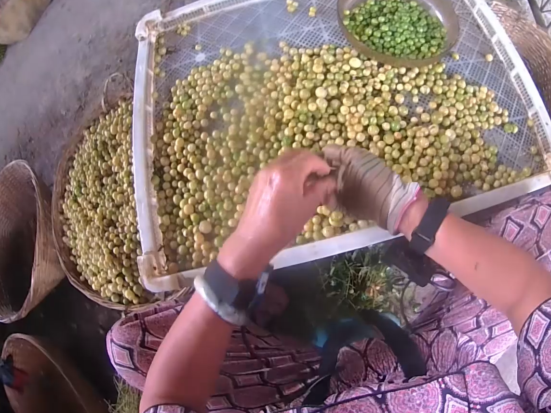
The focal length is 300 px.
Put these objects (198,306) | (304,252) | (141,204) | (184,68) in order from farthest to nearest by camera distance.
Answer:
1. (184,68)
2. (141,204)
3. (304,252)
4. (198,306)

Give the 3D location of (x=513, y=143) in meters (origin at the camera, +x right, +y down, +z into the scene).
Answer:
(0.455, -0.120, 0.424)

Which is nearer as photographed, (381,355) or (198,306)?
(198,306)

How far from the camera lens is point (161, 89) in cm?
56.0

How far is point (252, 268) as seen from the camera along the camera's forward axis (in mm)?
285

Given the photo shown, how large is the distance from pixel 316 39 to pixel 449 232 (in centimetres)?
45.2

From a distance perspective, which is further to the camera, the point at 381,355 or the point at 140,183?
the point at 140,183

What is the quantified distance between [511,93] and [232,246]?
2.004ft

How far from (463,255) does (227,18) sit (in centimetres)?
64.8

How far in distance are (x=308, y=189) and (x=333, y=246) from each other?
13.3cm

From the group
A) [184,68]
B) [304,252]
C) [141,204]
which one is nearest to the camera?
[304,252]

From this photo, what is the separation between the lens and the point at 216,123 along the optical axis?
0.53m

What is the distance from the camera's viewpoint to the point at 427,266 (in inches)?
12.56

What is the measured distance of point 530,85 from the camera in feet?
1.30

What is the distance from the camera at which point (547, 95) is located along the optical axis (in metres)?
0.61

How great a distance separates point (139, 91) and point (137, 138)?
0.338 feet

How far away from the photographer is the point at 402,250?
1.050 ft

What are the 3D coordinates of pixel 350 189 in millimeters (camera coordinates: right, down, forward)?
(93, -21, 360)

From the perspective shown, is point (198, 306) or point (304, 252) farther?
point (304, 252)

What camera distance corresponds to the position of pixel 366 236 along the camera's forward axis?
0.41 m

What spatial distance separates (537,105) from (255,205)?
1.898 ft

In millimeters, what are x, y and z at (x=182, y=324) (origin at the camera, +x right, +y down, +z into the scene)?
(-99, 119, 276)

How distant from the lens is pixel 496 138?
1.419 ft
